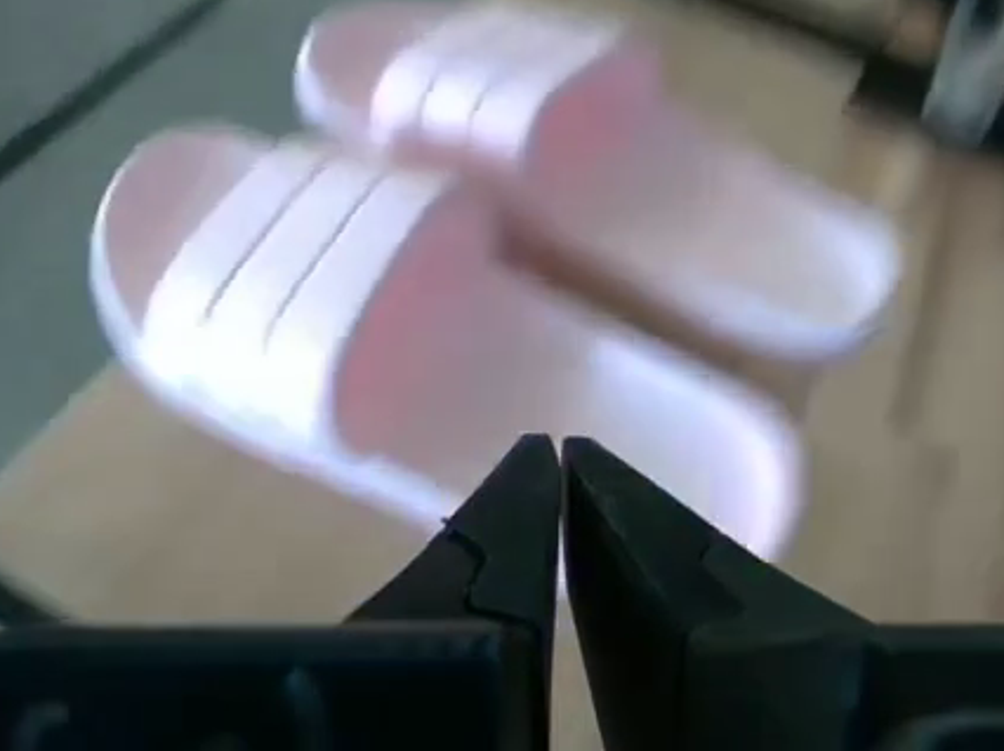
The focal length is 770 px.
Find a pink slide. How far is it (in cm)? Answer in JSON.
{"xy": [319, 316], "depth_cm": 21.2}
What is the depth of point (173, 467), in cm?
24.7
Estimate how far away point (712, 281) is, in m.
0.282
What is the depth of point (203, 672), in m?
0.034
